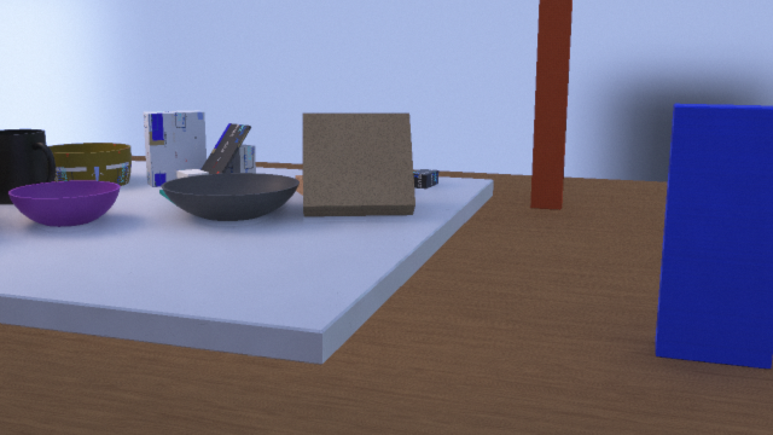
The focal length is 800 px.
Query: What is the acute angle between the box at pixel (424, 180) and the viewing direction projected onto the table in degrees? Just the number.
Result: 25
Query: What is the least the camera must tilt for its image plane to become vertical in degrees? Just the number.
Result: 12
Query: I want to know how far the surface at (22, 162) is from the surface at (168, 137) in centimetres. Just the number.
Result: 23
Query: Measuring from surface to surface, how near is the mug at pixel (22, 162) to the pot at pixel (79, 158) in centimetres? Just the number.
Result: 3
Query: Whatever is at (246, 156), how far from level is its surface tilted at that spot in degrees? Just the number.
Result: 90
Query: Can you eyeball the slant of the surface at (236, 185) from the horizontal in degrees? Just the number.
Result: 51
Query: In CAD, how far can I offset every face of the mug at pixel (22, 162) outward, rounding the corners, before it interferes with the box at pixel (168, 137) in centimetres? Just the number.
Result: 15
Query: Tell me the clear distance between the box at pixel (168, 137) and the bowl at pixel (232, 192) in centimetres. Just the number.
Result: 18
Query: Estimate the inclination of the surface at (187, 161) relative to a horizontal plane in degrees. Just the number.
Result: 90
